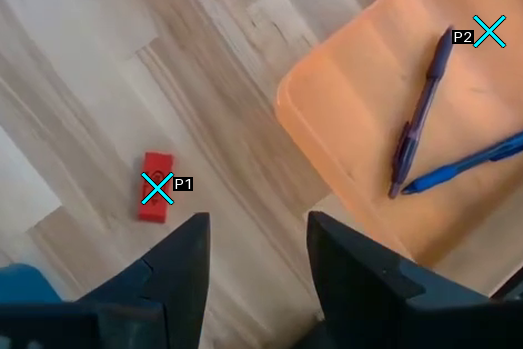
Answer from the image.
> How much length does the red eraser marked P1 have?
5.0 cm
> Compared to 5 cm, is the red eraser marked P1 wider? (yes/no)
no
